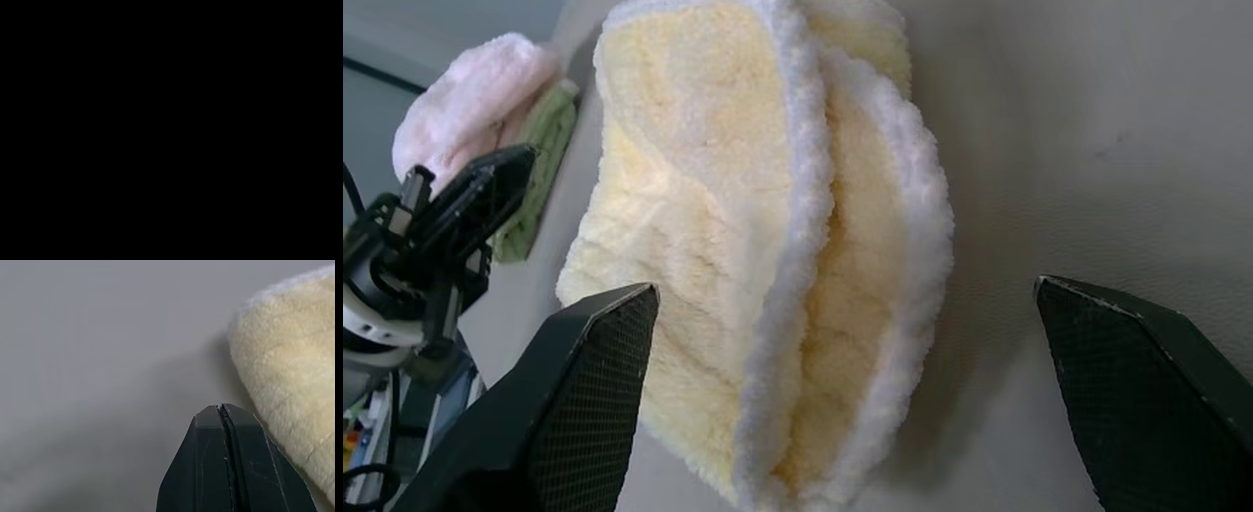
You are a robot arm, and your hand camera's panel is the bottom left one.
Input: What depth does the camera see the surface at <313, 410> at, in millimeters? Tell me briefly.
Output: Maybe 116 millimeters.
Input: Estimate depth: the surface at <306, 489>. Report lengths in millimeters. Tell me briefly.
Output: It's 63 millimeters away.
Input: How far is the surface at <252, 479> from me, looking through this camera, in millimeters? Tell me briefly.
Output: About 62 millimeters.
